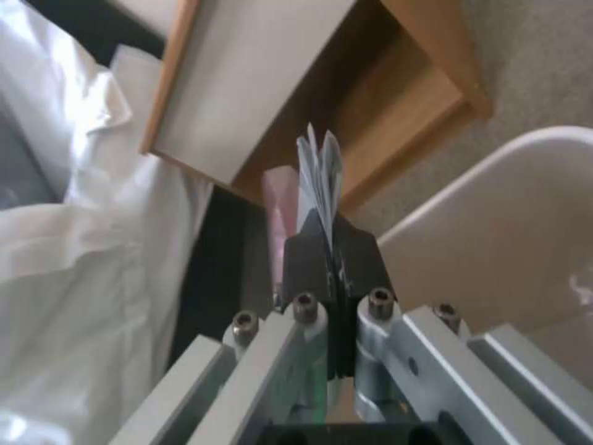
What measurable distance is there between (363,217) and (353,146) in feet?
0.399

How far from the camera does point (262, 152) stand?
696 mm

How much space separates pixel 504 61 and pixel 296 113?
0.478 meters

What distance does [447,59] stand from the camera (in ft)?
1.378

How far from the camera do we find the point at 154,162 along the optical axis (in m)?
0.600

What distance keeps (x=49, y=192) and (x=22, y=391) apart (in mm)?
345

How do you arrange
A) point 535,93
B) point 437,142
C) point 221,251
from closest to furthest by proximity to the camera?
point 535,93
point 437,142
point 221,251

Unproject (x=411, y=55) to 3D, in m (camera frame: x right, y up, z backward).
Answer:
(0.224, 0.244, -0.579)

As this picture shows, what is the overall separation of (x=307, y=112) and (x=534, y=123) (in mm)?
531

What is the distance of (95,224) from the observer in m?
0.439

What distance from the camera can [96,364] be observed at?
41.3 centimetres

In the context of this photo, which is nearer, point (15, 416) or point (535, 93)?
point (15, 416)

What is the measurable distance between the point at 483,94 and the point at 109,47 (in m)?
0.774

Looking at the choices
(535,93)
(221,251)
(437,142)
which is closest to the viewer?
(535,93)

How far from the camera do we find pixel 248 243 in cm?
74.0

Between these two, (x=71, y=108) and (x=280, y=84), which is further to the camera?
(x=71, y=108)

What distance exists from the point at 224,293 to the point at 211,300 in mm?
34

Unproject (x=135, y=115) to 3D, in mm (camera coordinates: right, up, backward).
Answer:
(-328, 165, -609)

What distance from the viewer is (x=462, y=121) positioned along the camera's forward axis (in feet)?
1.690

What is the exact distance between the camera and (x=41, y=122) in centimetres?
59.7

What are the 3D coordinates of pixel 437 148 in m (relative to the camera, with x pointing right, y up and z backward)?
(0.262, 0.105, -0.557)

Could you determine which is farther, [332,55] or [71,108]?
[332,55]

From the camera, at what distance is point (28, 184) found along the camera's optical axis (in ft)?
1.885
